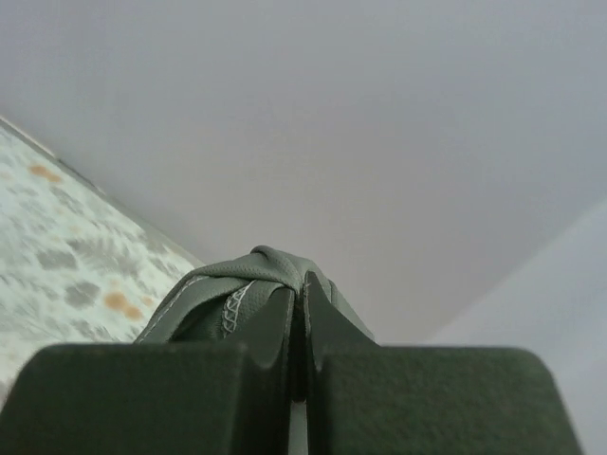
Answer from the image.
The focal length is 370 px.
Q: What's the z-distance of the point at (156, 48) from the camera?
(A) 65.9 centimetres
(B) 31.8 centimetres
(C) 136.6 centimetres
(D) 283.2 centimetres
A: (A)
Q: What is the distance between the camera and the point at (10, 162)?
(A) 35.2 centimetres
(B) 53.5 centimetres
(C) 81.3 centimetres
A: (C)
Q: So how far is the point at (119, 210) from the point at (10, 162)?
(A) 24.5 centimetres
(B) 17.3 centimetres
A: (A)
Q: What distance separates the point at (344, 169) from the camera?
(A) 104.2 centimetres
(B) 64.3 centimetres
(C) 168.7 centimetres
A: (B)
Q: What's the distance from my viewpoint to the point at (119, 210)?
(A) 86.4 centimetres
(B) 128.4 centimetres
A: (A)
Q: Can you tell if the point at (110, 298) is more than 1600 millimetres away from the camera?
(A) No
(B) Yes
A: (A)
